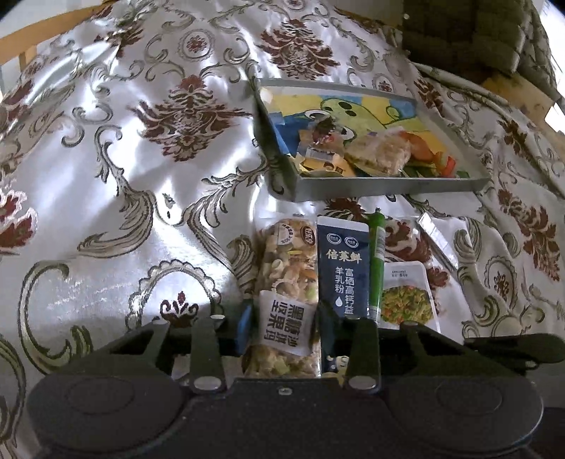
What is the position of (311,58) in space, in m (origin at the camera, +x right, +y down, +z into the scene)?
(0.051, -0.365, 0.426)

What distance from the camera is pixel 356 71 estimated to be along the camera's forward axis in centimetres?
45.7

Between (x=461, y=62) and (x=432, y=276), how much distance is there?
0.71m

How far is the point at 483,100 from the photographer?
45.1 centimetres

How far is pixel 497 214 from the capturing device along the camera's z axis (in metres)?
0.31

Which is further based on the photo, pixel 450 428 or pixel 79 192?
pixel 79 192

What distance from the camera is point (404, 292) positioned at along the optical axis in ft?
0.72

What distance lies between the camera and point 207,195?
216 mm

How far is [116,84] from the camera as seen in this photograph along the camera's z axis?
0.27m

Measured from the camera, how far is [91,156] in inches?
6.99

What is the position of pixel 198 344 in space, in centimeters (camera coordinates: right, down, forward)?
(-2.7, 3.2, 7.5)

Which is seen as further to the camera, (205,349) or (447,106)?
(447,106)

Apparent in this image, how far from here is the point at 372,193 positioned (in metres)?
0.29

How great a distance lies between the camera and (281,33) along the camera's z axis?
0.40 m

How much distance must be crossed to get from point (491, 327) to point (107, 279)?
338mm

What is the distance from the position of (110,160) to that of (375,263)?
0.827ft

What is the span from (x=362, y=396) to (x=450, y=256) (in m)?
0.26

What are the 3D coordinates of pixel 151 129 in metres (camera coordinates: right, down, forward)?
(-0.160, -0.136, 0.264)

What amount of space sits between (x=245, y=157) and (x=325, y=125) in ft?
0.49

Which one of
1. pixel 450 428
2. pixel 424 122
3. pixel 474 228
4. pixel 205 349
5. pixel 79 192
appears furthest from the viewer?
pixel 424 122

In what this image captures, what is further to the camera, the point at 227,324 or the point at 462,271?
the point at 462,271

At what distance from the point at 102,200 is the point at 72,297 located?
0.347 feet

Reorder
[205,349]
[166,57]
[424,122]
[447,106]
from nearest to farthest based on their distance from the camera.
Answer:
[205,349]
[166,57]
[424,122]
[447,106]
